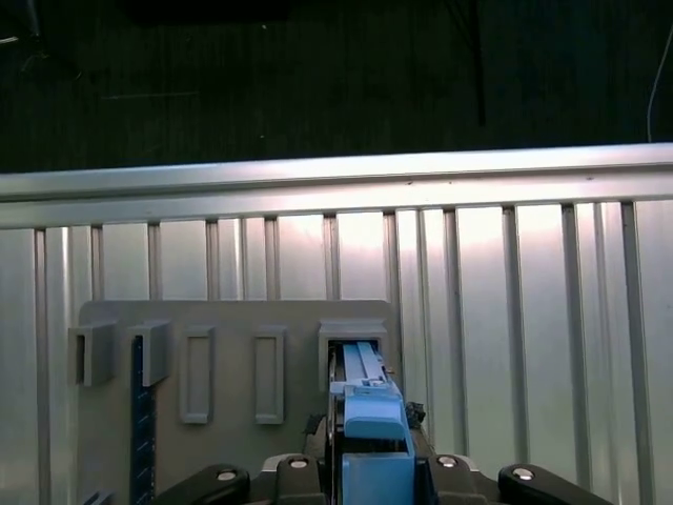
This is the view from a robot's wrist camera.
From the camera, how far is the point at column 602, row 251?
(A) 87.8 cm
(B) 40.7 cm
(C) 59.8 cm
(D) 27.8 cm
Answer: D
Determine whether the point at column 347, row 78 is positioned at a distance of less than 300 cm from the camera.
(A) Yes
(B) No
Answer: A
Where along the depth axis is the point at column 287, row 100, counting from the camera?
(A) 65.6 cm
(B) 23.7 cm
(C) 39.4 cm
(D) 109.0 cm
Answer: D
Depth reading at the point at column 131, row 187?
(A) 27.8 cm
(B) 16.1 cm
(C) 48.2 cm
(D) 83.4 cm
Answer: A
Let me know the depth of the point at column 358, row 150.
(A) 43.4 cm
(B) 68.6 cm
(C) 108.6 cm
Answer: C
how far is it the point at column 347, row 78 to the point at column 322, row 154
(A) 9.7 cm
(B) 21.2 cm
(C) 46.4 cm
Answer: B
